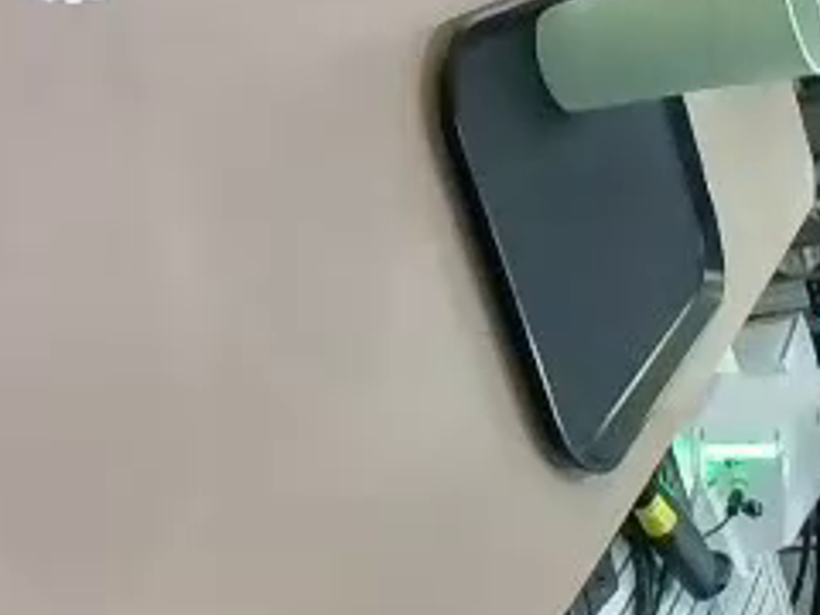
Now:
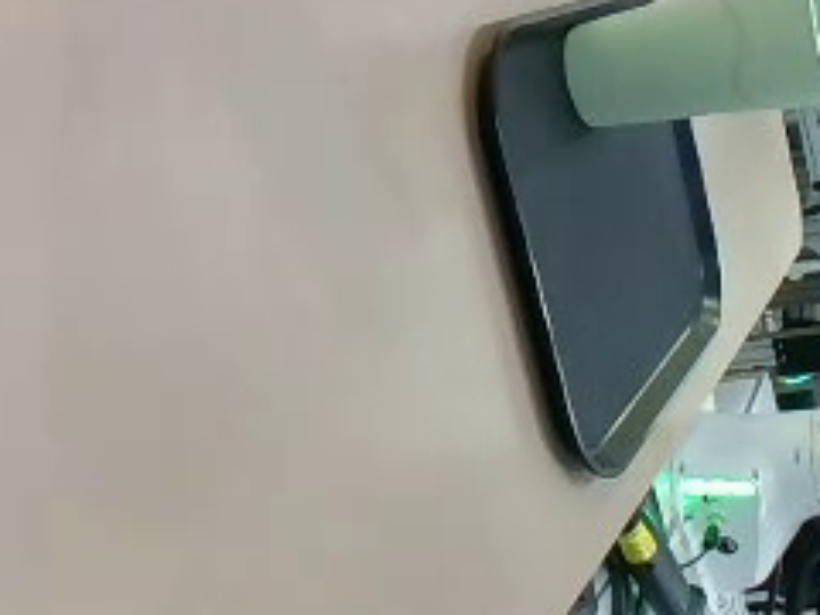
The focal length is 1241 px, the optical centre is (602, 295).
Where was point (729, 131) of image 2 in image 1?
[721, 102]
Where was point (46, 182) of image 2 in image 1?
out of view
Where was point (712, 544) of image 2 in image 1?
[736, 509]
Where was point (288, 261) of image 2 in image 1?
[234, 300]
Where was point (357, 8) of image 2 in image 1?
[296, 27]
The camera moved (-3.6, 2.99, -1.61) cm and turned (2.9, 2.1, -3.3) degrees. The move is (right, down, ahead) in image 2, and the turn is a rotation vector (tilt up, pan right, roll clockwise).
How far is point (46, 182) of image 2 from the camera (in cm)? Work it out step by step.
Match in image 1: out of view, so can't triangulate
Depth by eye ≈ 34.8 cm
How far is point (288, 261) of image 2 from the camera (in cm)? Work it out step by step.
Match in image 1: (234, 300)
Lens distortion: too large to triangulate
Depth by eye ≈ 46.3 cm
